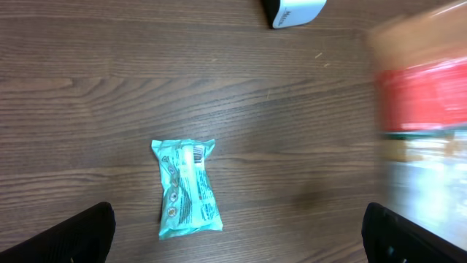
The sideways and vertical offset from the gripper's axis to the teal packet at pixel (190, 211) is 5.6cm to the left and 15.4cm down.
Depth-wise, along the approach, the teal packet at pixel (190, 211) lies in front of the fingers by 15.8cm.
